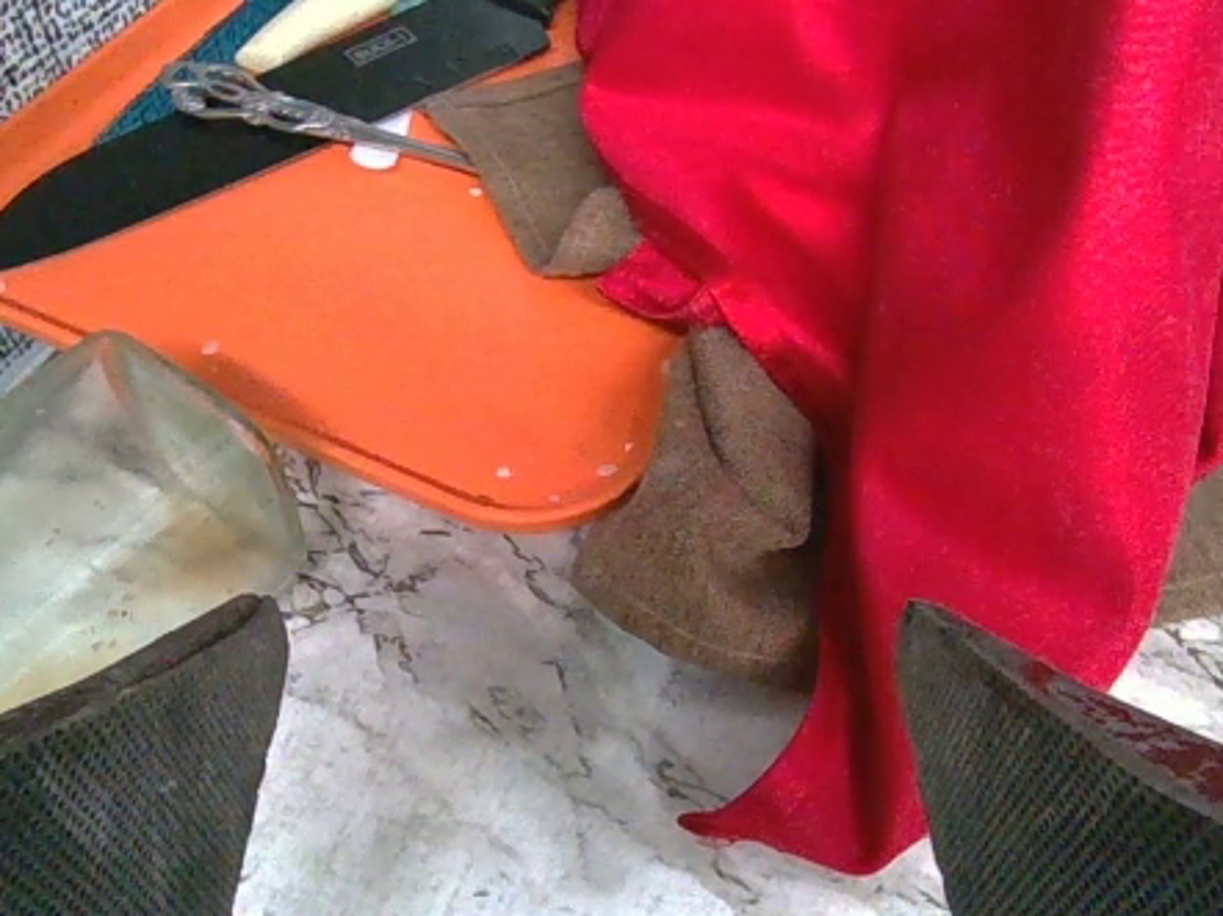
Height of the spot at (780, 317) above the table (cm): 4.2
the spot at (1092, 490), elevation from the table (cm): 6.3
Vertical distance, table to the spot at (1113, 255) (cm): 9.8
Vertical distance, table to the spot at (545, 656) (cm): 0.0
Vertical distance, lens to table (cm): 21.6
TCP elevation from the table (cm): 8.3
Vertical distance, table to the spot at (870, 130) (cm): 5.6
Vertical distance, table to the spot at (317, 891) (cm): 0.0
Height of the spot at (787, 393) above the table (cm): 3.0
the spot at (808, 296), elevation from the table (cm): 4.3
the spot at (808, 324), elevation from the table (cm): 4.2
